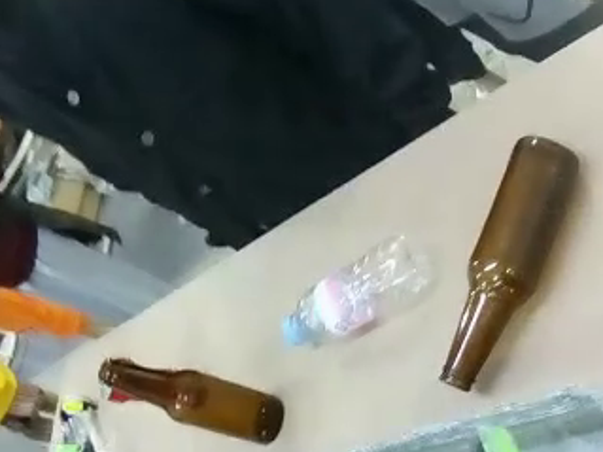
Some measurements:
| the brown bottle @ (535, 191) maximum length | 19.6 cm |
